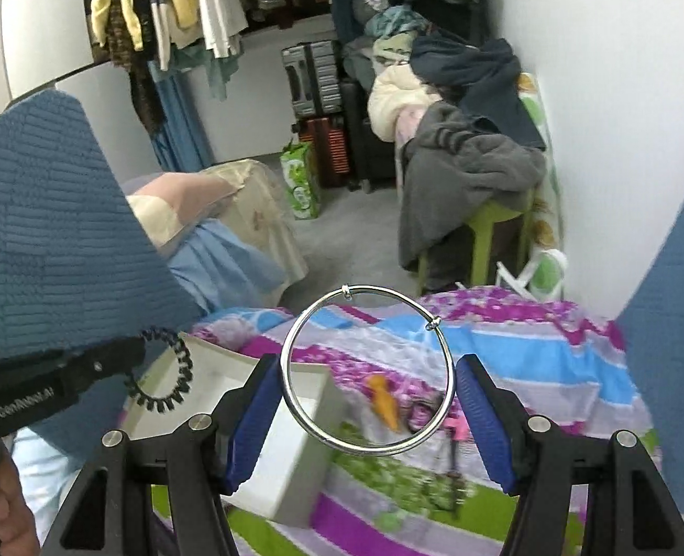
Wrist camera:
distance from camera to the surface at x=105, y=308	0.36 metres
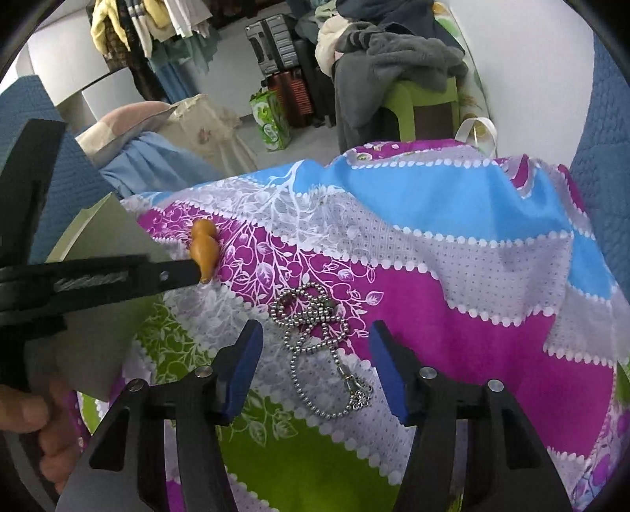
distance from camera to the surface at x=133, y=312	0.18 metres
